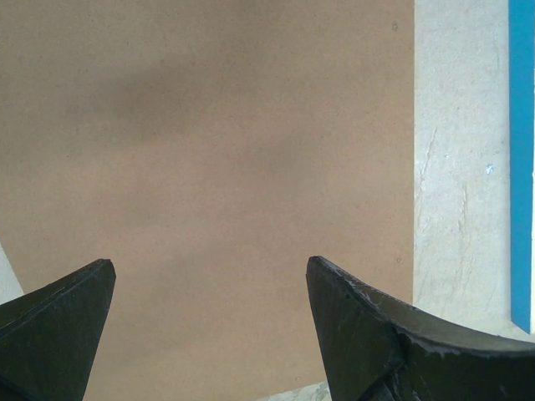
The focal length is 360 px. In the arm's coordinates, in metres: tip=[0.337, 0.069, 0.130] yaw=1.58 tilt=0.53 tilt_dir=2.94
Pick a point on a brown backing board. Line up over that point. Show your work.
Brown backing board: at (180, 131)
Going straight down, the gripper lands at: (198, 188)
Error right in the picture ≈ -0.012 m
Error up in the picture ≈ 0.041 m
Picture right, in the arm's axes = (cos(yaw), sin(yaw)) = (cos(1.58), sin(1.58)) = (-0.009, 1.000)
Picture up, in the arm's axes = (-sin(yaw), cos(yaw)) = (-1.000, -0.009)
Move = error right × picture right + error up × picture up = -0.012 × (-0.009, 1.000) + 0.041 × (-1.000, -0.009) = (-0.041, -0.012) m
Goal = tip + move = (0.337, 0.069) + (-0.041, -0.012) = (0.296, 0.057) m
Length of the move = √((-0.041)² + (-0.012)²) = 0.043 m
Already lined up (within 0.02 m)? 0.043 ≥ 0.02, so no
